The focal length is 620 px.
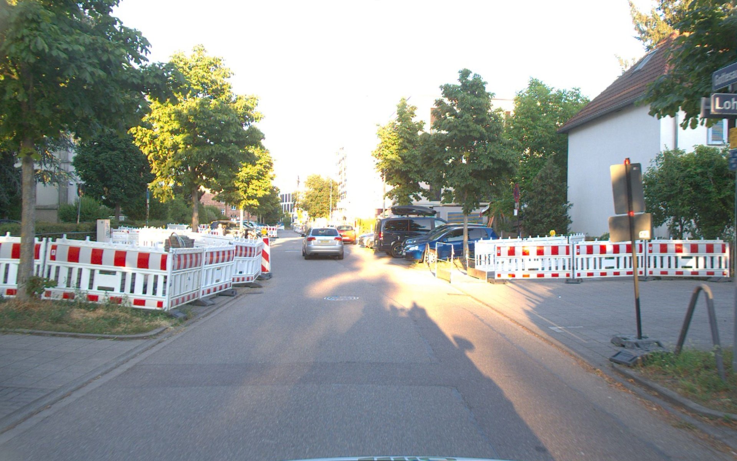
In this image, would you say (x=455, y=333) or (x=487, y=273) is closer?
(x=455, y=333)

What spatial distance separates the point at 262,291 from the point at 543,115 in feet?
68.7

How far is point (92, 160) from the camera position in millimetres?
39244

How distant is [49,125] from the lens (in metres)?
9.44

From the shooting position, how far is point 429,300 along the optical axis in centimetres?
1333

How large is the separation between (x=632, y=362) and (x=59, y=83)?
8.64m

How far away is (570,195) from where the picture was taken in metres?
30.1

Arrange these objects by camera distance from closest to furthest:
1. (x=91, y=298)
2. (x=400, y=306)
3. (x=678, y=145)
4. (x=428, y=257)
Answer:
(x=91, y=298), (x=400, y=306), (x=678, y=145), (x=428, y=257)

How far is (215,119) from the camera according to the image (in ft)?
66.6

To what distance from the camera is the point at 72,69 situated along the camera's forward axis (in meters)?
7.90

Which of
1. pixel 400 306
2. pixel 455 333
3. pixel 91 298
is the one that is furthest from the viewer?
pixel 400 306

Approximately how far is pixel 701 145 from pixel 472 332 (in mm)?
12017

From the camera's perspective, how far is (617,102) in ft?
81.1

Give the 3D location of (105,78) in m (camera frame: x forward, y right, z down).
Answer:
(8.28, -3.59, -1.89)

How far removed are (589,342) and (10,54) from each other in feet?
27.4

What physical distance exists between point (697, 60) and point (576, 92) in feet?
88.0

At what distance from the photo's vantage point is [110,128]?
37.7ft

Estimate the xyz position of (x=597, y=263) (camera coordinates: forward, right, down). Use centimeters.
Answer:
(2046, 736, 115)

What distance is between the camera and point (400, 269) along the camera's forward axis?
74.8 feet

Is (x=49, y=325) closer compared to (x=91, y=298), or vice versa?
(x=49, y=325)

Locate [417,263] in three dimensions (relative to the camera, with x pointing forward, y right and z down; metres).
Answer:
(24.33, 1.68, 1.37)

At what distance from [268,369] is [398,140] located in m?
28.3
